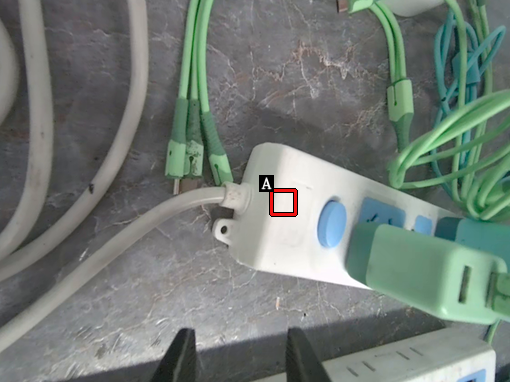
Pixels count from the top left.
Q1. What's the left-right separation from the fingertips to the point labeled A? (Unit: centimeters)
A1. 1.8 right

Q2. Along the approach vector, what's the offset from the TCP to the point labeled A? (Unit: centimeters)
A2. 3.9

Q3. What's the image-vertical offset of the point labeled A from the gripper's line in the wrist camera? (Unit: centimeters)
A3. 2.5 up

